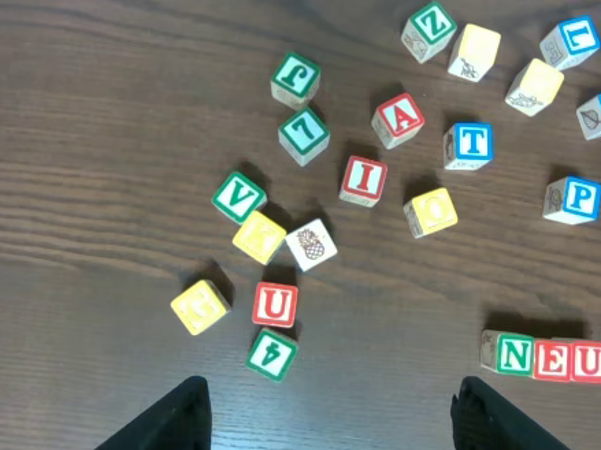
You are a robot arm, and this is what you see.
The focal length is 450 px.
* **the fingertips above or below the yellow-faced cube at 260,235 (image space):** Below
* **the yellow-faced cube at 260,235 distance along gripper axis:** 9 inches
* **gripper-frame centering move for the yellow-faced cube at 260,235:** Left: 2 inches / down: 3 inches
